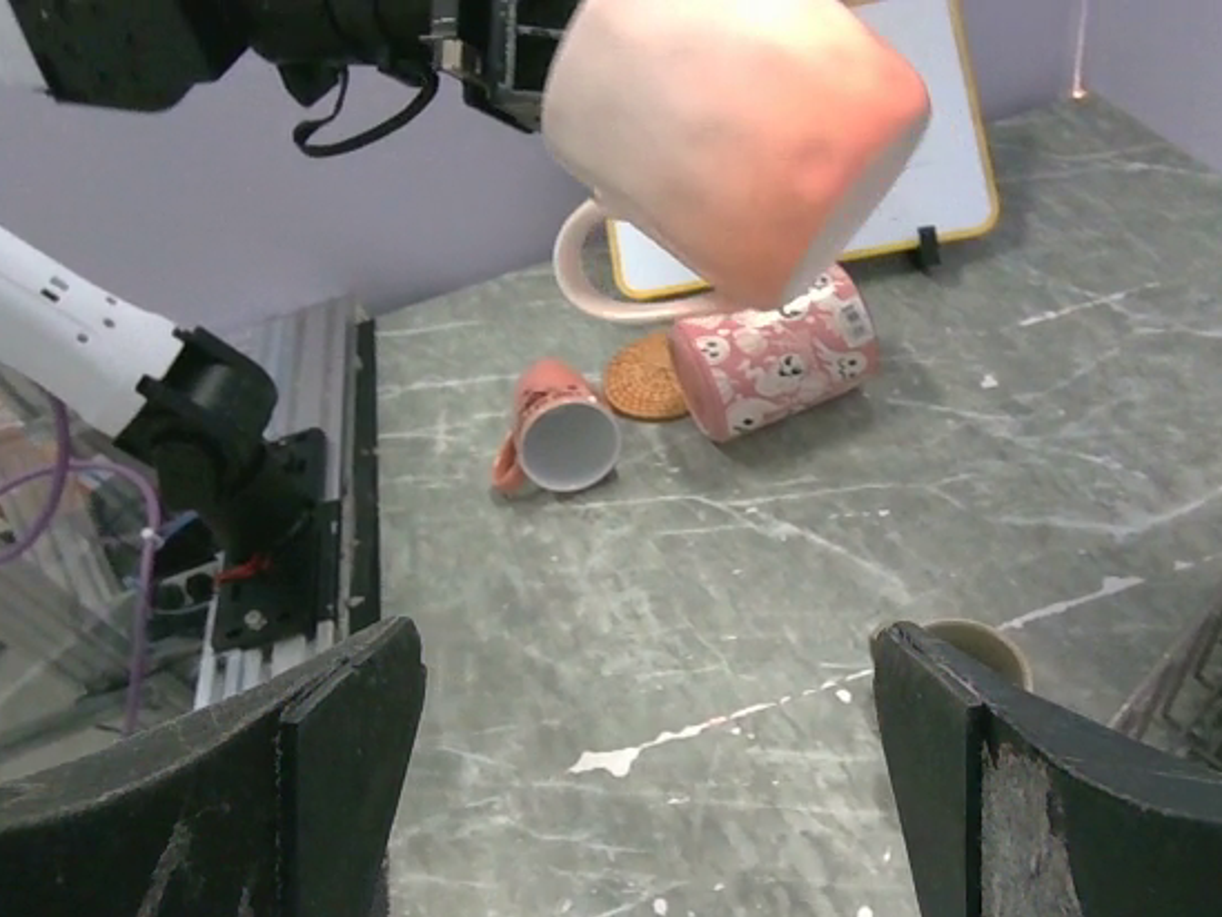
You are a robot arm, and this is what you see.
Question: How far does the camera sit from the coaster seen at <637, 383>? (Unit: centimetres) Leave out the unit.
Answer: 65.4

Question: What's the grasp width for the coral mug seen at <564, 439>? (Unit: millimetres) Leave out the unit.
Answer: 74

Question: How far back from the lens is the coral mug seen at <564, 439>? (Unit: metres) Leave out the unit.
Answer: 0.579

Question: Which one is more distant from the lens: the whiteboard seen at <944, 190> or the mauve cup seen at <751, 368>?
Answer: whiteboard

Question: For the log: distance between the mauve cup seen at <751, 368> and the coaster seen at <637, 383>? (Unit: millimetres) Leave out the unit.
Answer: 133

